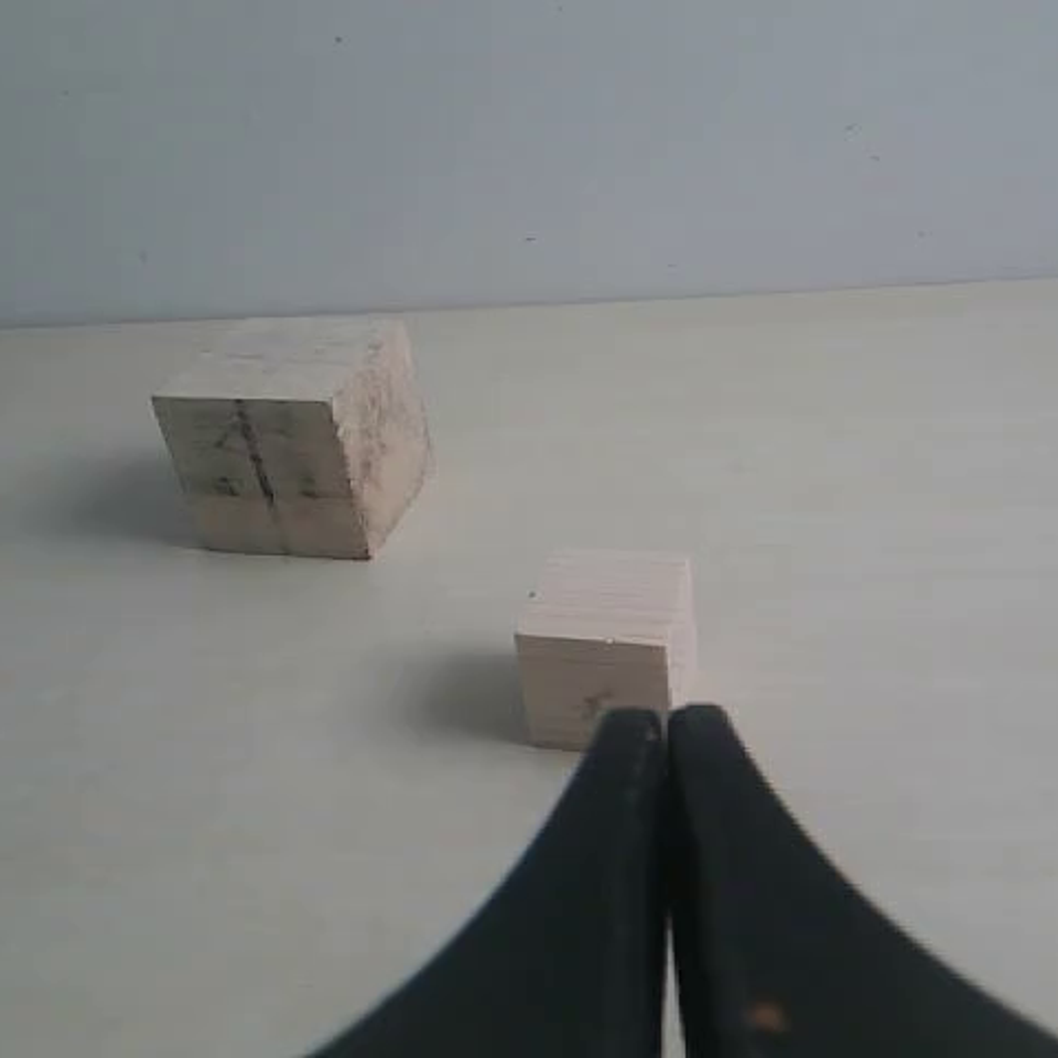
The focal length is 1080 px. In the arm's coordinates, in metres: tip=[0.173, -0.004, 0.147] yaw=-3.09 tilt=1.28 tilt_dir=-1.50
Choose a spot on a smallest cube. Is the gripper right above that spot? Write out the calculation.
Smallest cube: pixel (602, 638)
Spot straight below the gripper: below the image
Error right in the image ~ -0.020 m
Error up in the image ~ 0.167 m
Image right, in the arm's axes = (cos(yaw), sin(yaw)) = (cos(-3.09), sin(-3.09)) = (-0.999, -0.052)
Image up, in the arm's axes = (-sin(yaw), cos(yaw)) = (0.052, -0.999)
Move = error right * image right + error up * image up = -0.020 * (-0.999, -0.052) + 0.167 * (0.052, -0.999) = (0.029, -0.166) m
Target = tip + move = (0.173, -0.004) + (0.029, -0.166) = (0.202, -0.170) m
Length of the move = sqrt(0.029**2 + (-0.166)**2) = 0.169 m
Lined up (within 0.02 m)? 0.169 >= 0.02, so no
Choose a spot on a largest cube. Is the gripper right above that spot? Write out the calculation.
Largest cube: pixel (294, 428)
Spot straight below the gripper: below the image
Error right in the image ~ -0.147 m
Error up in the image ~ 0.285 m
Image right, in the arm's axes = (cos(yaw), sin(yaw)) = (cos(-3.09), sin(-3.09)) = (-0.999, -0.052)
Image up, in the arm's axes = (-sin(yaw), cos(yaw)) = (0.052, -0.999)
Move = error right * image right + error up * image up = -0.147 * (-0.999, -0.052) + 0.285 * (0.052, -0.999) = (0.162, -0.277) m
Target = tip + move = (0.173, -0.004) + (0.162, -0.277) = (0.335, -0.281) m
Length of the move = sqrt(0.162**2 + (-0.277)**2) = 0.321 m
Lined up (within 0.02 m)? 0.321 >= 0.02, so no
